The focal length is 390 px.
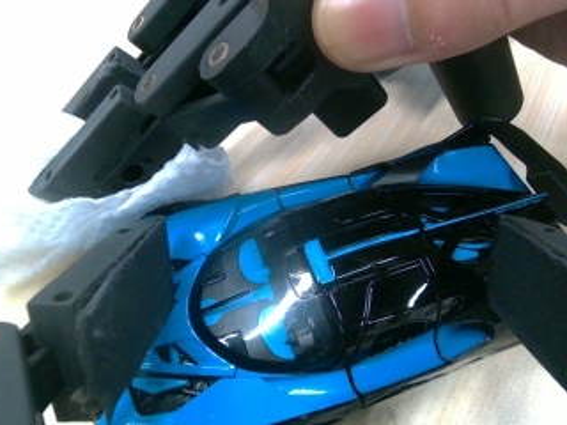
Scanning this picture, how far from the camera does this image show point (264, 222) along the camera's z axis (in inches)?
4.30

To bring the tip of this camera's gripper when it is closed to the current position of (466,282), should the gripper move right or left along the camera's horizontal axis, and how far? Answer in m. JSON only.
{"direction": "right", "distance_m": 0.034}

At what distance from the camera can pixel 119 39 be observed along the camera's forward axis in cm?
19.2

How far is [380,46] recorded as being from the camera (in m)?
0.060

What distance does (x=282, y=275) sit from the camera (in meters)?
0.097

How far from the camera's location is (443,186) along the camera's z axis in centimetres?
11.7

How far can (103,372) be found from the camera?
5.9 cm

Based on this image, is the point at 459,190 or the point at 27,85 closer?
the point at 459,190

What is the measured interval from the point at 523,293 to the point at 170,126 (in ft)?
0.269

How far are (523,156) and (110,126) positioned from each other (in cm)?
12.2

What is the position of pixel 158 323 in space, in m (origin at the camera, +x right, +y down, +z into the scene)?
(-0.026, 0.023, 0.081)

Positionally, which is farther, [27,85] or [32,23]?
[32,23]

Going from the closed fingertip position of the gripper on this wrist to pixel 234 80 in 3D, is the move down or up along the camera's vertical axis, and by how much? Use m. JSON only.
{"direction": "up", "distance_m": 0.031}

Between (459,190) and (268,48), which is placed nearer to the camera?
(268,48)

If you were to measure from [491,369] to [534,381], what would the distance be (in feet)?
0.043

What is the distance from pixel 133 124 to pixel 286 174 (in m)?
0.073

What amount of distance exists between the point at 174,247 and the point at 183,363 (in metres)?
0.031

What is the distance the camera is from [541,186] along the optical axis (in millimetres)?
117

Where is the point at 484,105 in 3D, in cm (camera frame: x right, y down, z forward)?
(7.1, -3.8, 13.4)

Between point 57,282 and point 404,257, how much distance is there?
7.4 cm

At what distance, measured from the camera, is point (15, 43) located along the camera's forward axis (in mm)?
184

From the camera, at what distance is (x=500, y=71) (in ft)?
0.413

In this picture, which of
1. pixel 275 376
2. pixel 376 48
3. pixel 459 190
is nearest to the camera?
pixel 376 48

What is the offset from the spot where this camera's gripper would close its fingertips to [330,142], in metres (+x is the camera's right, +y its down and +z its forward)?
(0.008, -0.038, 0.051)

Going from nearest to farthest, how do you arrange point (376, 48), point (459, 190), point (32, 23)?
point (376, 48) → point (459, 190) → point (32, 23)

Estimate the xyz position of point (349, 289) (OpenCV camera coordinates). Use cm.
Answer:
(1.6, 1.8, 9.1)

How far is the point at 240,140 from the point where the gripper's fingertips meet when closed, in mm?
68
